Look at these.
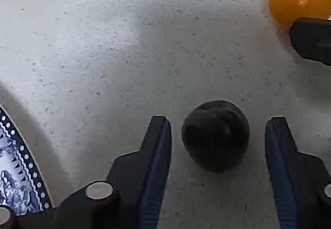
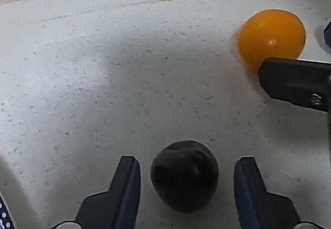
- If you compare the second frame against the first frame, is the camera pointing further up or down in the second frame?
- up
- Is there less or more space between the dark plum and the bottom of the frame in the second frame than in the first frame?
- less
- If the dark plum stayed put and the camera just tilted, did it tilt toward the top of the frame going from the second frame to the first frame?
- no
